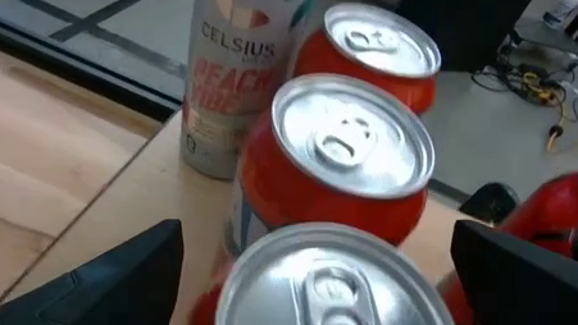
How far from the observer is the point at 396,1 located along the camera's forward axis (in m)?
2.606

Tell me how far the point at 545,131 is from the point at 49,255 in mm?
2491

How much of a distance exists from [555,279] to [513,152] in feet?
7.124

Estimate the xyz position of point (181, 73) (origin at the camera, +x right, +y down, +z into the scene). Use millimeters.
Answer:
(-441, -365, 1719)

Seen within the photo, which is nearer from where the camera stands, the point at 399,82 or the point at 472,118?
the point at 399,82

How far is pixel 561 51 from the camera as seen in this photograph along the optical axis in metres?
2.846

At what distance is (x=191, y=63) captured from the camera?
0.711 ft

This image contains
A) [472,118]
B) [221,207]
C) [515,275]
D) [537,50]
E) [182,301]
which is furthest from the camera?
[537,50]

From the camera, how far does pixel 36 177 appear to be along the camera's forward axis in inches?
11.10

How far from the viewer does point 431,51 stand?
0.624 feet

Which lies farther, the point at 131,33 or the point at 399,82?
the point at 131,33

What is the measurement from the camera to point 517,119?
7.225 ft

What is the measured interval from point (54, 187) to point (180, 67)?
155.0cm

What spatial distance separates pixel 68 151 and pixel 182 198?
117 mm

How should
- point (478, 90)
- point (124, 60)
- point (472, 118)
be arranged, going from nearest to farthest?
point (124, 60)
point (472, 118)
point (478, 90)

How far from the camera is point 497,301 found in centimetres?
8.7

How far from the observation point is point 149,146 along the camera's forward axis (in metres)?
0.268

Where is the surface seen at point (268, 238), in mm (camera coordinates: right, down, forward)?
(-5, 18, 97)

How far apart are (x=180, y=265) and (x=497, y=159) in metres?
2.062

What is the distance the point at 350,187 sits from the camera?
0.378 ft

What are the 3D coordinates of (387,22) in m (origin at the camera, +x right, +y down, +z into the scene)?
(0.047, -0.067, 0.199)

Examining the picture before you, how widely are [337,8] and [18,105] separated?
0.870 ft
